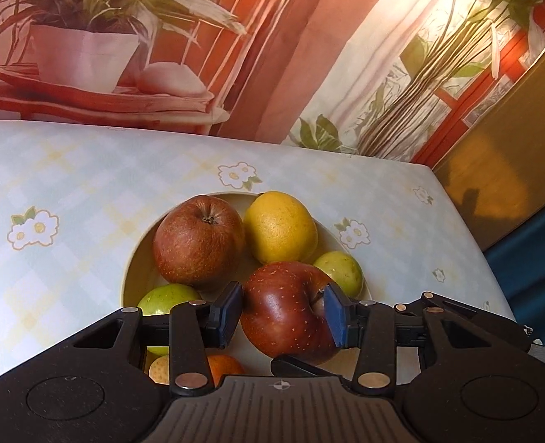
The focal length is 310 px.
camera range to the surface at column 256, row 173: 32.3 centimeters.
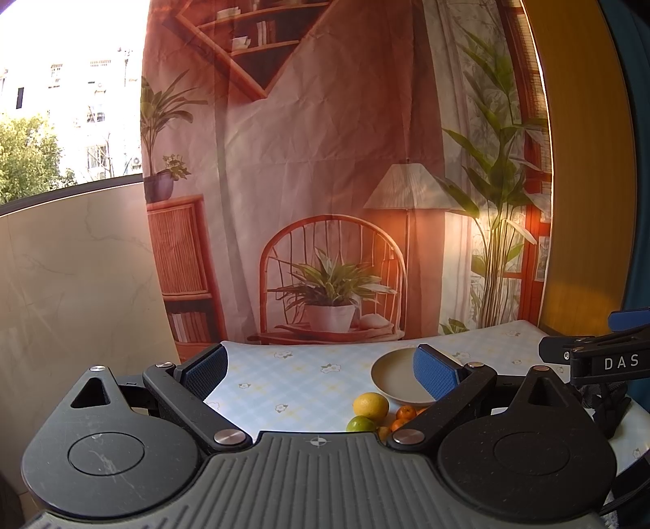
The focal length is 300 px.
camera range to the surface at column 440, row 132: 69.0 centimeters.
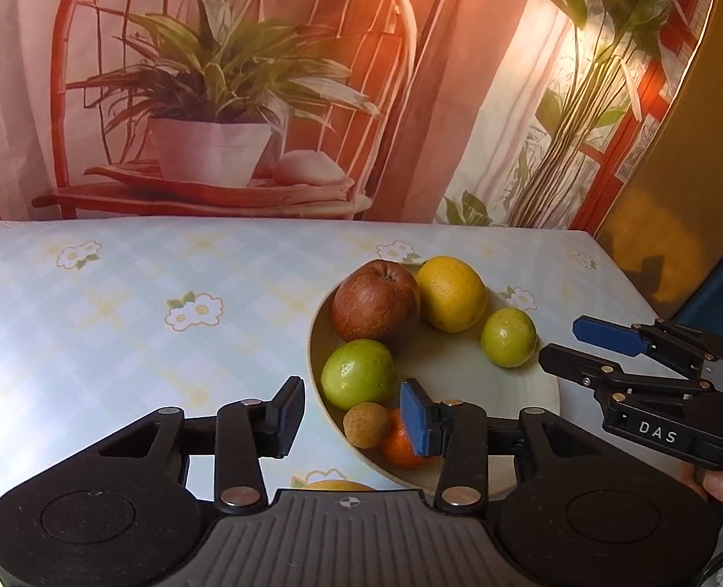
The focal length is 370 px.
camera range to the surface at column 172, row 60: 28.9 centimeters.
